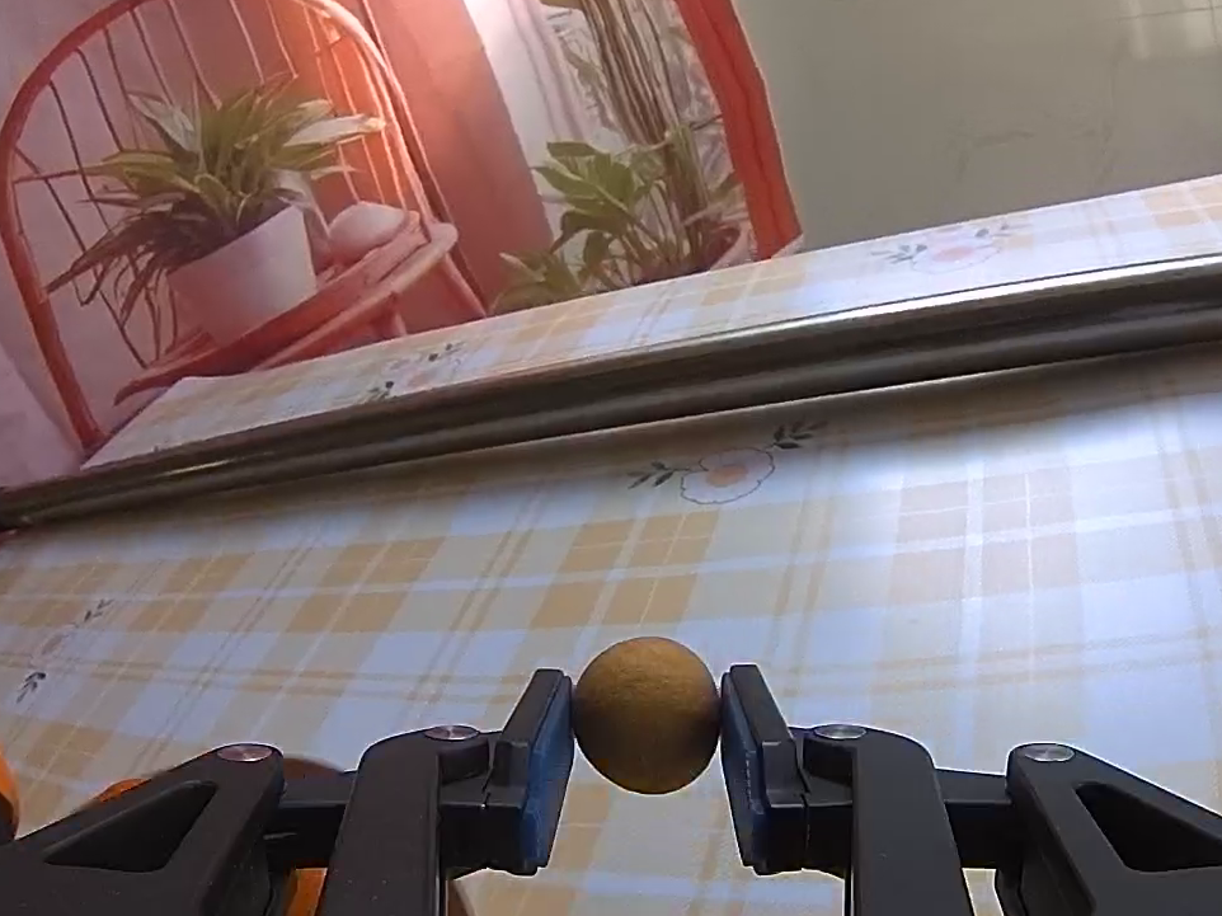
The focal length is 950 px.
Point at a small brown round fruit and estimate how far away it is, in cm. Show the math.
Position in the image: (647, 733)
Endpoints: (647, 637), (647, 794)
Apparent size = 794 - 637 = 157 px
True size ≈ 2.3 cm
Distance from the camera = focal length * true size / apparent size = 950 * 2.3 / 157 = 13.9 cm
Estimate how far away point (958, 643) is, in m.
0.211
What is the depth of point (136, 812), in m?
0.072
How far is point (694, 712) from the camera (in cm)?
13.1
